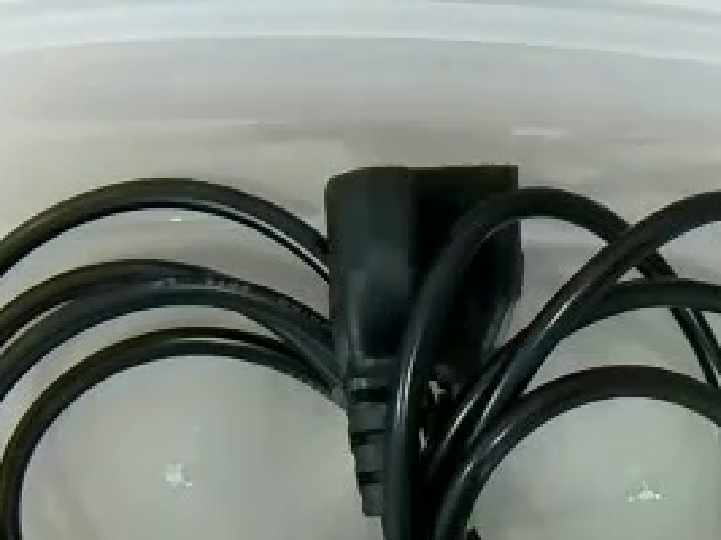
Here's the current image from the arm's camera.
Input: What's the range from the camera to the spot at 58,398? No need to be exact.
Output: The spot at 58,398 sits about 21 centimetres away.
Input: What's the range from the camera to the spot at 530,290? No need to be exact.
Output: The spot at 530,290 sits about 22 centimetres away.
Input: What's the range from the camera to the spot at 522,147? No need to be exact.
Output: The spot at 522,147 sits about 20 centimetres away.
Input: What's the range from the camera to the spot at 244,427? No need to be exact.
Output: The spot at 244,427 sits about 23 centimetres away.
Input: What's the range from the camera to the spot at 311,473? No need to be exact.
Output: The spot at 311,473 sits about 23 centimetres away.
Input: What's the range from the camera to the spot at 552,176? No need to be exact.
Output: The spot at 552,176 sits about 21 centimetres away.
